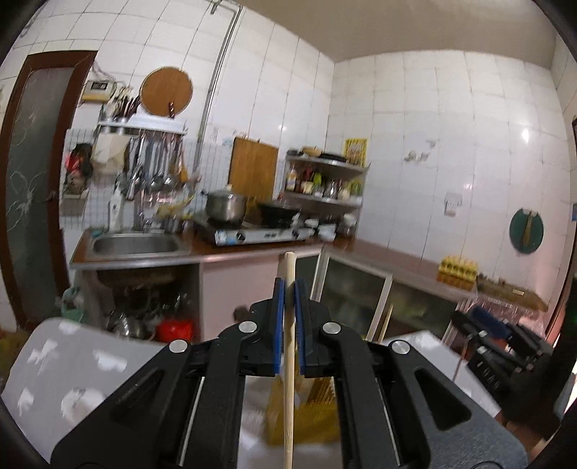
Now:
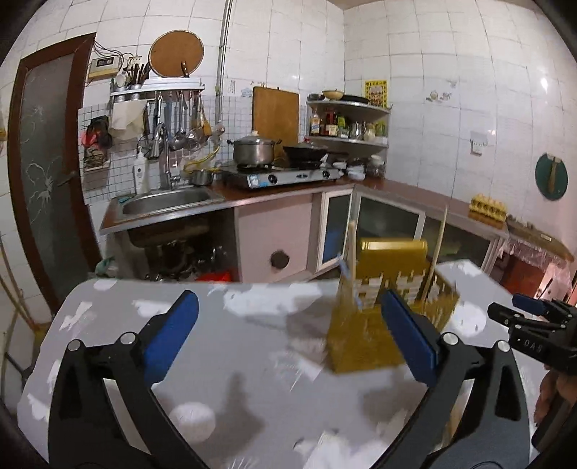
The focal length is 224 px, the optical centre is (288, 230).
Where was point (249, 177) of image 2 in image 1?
[217, 233]
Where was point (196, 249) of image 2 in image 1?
[162, 294]
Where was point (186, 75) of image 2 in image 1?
[172, 116]
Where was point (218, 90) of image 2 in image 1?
[200, 136]
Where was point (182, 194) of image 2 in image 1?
[152, 239]
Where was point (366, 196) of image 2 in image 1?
[333, 258]
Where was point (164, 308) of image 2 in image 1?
[120, 365]
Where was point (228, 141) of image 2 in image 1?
[202, 192]
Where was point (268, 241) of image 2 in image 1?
[232, 297]
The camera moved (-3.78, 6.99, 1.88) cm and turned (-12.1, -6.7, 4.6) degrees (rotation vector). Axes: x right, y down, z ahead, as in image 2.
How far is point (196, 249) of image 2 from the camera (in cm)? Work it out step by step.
Match in image 1: (162, 294)
Lens distortion: too large to triangulate
Depth ~ 137.5 cm
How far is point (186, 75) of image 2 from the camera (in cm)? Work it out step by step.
Match in image 1: (172, 116)
Lens distortion: too large to triangulate
Depth ~ 104.1 cm
